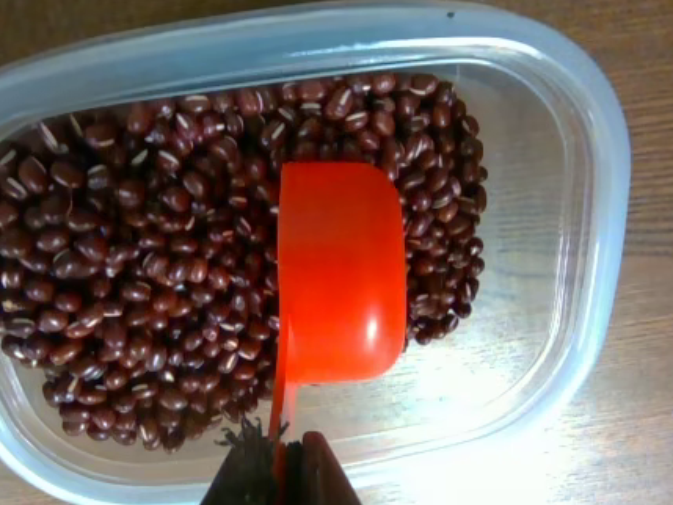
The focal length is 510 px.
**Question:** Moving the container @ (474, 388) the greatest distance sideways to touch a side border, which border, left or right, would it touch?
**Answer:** Left.

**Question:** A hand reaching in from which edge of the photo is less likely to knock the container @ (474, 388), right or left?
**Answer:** Left.

